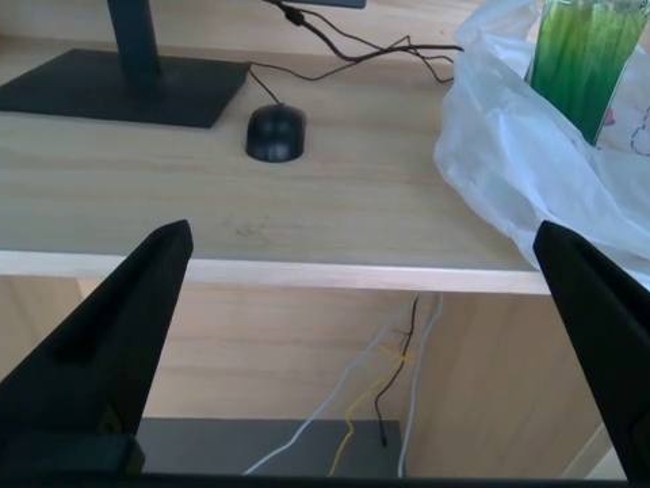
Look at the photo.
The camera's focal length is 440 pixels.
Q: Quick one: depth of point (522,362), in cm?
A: 55.5 cm or so.
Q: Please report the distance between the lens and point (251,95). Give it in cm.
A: I'd estimate 50.1 cm.
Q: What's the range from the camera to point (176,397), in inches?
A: 43.3 in, roughly.
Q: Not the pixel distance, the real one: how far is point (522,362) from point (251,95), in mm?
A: I'd say 470 mm.
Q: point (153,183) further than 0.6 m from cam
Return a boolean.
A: false
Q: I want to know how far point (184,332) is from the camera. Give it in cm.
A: 95.6 cm from the camera.
